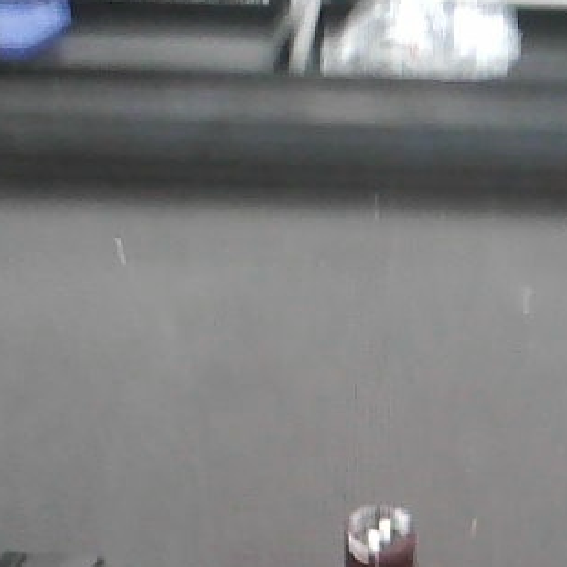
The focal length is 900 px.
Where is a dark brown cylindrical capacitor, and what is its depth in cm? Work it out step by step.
Position in the image: (381, 536)
Edges: (346, 564), (414, 564)
Apparent size = 414 - 346 = 68 px
Real size ≈ 2.9 cm
Distance = focal length * real size / apparent size = 900 * 2.9 / 68 = 38.4 cm
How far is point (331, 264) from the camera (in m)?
0.693
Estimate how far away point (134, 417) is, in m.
0.524
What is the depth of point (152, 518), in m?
0.456
